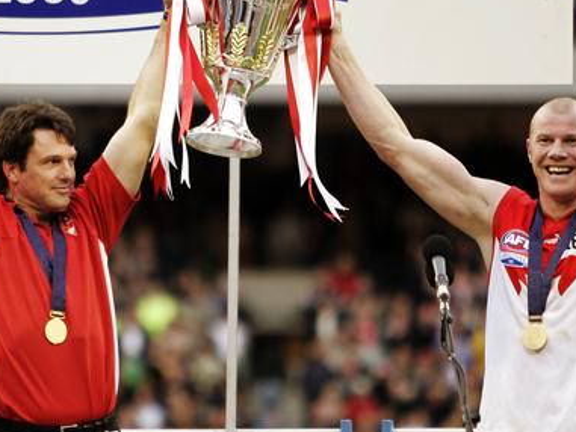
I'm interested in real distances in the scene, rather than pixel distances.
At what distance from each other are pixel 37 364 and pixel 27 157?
2.38ft

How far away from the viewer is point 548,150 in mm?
11674

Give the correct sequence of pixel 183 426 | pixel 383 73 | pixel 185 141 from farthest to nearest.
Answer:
pixel 183 426, pixel 383 73, pixel 185 141

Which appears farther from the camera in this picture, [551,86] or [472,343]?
[472,343]

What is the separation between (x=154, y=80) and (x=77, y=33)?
5.97ft

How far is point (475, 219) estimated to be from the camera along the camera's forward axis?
1210 centimetres

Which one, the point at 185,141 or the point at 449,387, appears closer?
the point at 185,141

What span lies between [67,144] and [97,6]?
7.71ft

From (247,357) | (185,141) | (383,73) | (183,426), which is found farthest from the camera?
(247,357)

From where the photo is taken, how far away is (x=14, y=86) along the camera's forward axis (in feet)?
47.1

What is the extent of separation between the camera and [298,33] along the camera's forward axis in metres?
12.1

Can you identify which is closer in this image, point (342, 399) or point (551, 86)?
point (551, 86)

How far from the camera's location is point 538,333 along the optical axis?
1143 cm

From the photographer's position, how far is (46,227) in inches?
461

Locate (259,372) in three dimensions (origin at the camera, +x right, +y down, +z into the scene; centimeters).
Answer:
(-26, 144, 3594)

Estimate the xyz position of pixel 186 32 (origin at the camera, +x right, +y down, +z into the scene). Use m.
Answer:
(-0.31, -0.56, 11.86)

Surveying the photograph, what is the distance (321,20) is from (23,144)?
1.01 meters

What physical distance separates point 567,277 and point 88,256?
1.42 metres

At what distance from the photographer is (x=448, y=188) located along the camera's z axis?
39.9 feet

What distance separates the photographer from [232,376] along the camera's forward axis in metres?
13.6

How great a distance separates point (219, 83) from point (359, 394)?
1979cm

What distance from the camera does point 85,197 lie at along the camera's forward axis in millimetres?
11928

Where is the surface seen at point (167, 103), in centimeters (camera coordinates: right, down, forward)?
(-36, -34, 1167)
